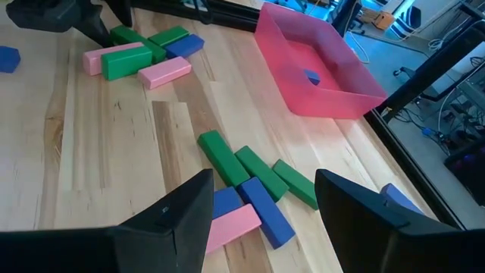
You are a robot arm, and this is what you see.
If a banner gradually covered the image from the top down, which of the pink block located at (236, 223) or the green block located at (231, 171) would be hidden first?
Answer:
the green block
If a level laser beam moves downward across the image from its top, which of the pink block located at (236, 223) or the green block located at (231, 171) does it cross first?
Answer:
the green block
